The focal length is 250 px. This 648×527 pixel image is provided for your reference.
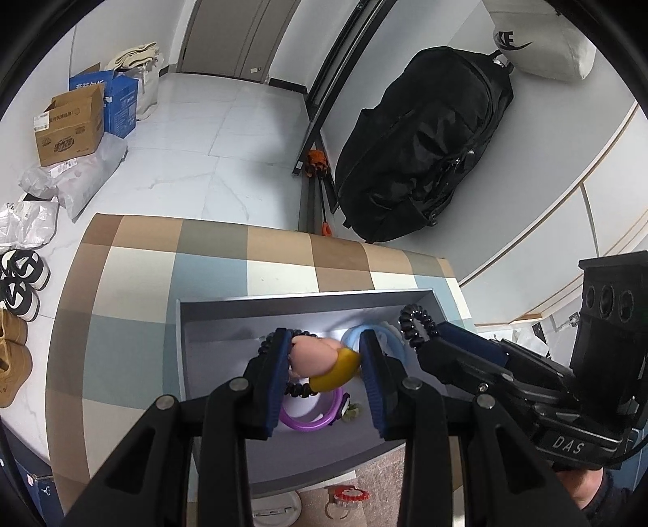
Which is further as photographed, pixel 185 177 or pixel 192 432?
pixel 185 177

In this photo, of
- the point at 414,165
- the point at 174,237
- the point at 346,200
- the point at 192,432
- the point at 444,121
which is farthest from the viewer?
the point at 346,200

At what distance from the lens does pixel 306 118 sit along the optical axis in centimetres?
151.4

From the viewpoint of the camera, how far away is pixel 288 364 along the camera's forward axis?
0.103 m

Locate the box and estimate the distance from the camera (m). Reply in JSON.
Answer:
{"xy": [308, 308], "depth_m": 0.153}

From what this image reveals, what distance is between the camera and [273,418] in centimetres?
7.0

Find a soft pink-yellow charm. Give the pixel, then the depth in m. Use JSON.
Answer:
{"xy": [324, 363], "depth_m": 0.106}

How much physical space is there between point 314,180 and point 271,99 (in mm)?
1102

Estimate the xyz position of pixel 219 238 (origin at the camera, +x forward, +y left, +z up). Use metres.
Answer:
(0.210, 0.093, 0.034)

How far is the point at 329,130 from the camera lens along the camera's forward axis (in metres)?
1.131

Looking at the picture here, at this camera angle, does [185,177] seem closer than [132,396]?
No

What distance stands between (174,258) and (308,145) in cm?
90.3

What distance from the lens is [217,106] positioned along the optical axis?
1.173 meters

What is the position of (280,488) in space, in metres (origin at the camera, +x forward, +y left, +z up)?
(0.078, 0.019, -0.092)

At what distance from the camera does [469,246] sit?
41.1cm

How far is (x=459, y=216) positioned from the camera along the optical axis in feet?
1.423

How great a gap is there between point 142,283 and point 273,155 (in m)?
1.089

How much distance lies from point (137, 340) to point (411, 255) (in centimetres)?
30.9

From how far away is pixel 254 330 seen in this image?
159 mm
